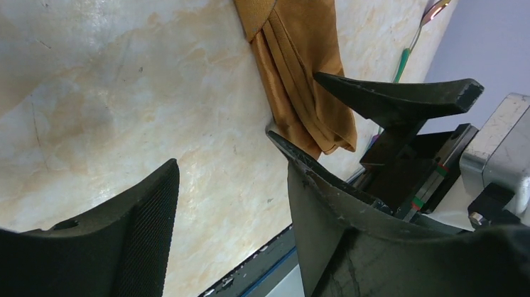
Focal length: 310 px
Sideways adjustment for the orange napkin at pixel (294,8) in mm? Right 42 mm.
Distance the end effector must still advance to draw even with the orange napkin in mm? ~120 mm.
